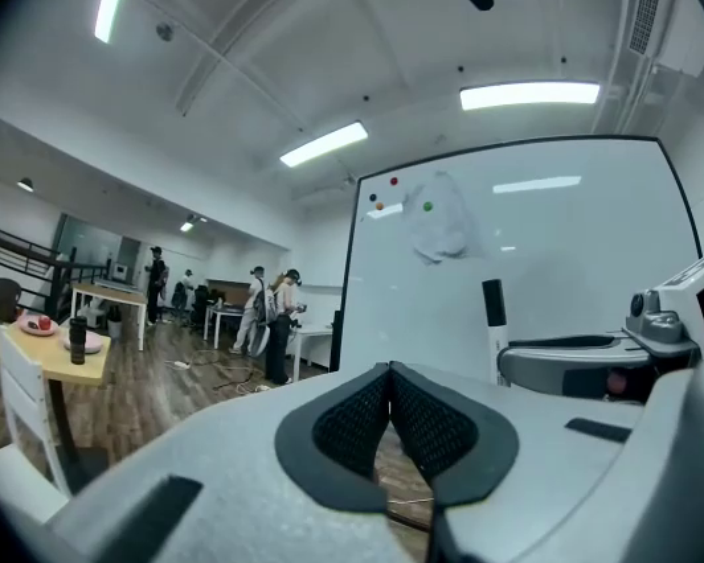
Straight-line distance, the spot at (381, 298) to the spot at (212, 275)?
a: 5428 mm b: 2917 mm c: 10100 mm d: 1568 mm
a
Of the spot at (207, 311) and the spot at (381, 378), which one is farther from the camera?
a: the spot at (207, 311) b: the spot at (381, 378)
a
Please identify which of the spot at (319, 272) and the spot at (381, 298) is nearest the camera.
a: the spot at (319, 272) b: the spot at (381, 298)
b
What's nearer the camera in this picture, the spot at (459, 309) or the spot at (406, 427)?
a: the spot at (459, 309) b: the spot at (406, 427)
b
what depth is the spot at (212, 275) at
a: 7645 mm b: 2863 mm c: 1752 mm d: 4678 mm
d
From the spot at (381, 378), how far is the spot at (319, 272)?
a: 6163 mm b: 2009 mm c: 3519 mm
c
